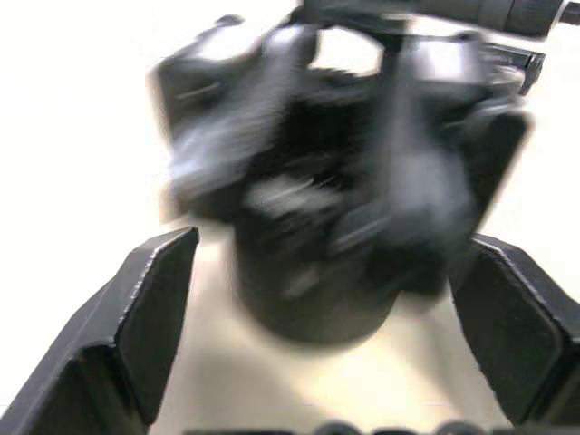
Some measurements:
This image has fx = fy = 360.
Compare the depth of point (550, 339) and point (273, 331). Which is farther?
I think point (273, 331).

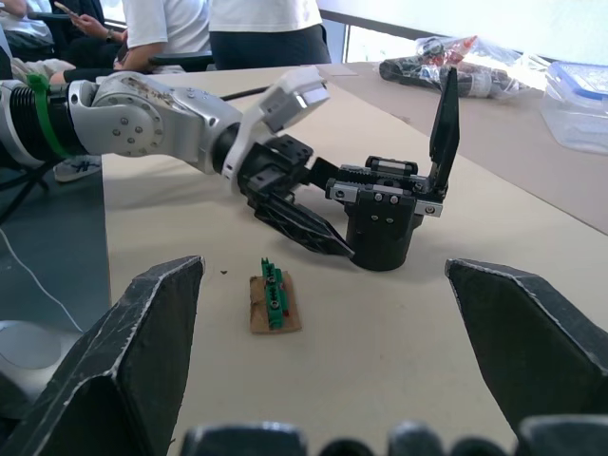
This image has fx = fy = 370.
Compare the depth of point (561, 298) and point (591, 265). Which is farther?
I think point (591, 265).

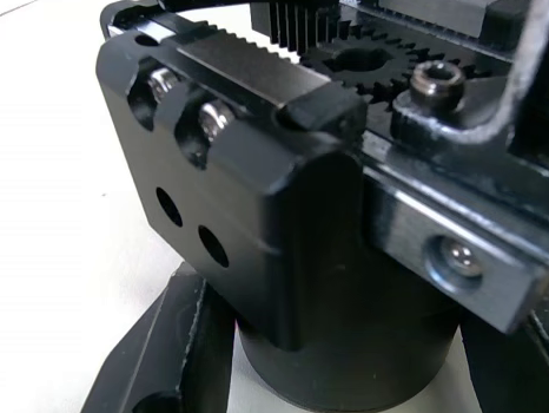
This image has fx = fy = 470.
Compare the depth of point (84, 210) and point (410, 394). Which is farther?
I think point (84, 210).

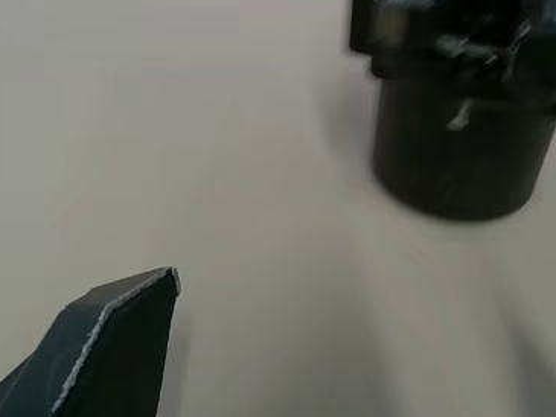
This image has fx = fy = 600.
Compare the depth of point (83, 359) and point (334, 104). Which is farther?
I think point (334, 104).

